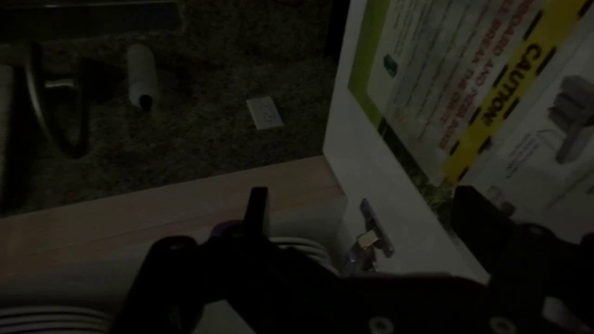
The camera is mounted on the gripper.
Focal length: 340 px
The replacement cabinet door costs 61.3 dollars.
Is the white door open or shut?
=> The white door is open.
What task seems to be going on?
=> Opening a cabinet door
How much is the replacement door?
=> The replacement door costs 61.3 dollars.
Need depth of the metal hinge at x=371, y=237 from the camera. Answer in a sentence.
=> The camera depth at the metal hinge at x=371, y=237 is 0.363 metres.
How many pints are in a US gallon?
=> 8 pints
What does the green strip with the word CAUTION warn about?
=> The strip with the word CAUTION is yellow, not green, and what it warns about isn't clear from the photo.
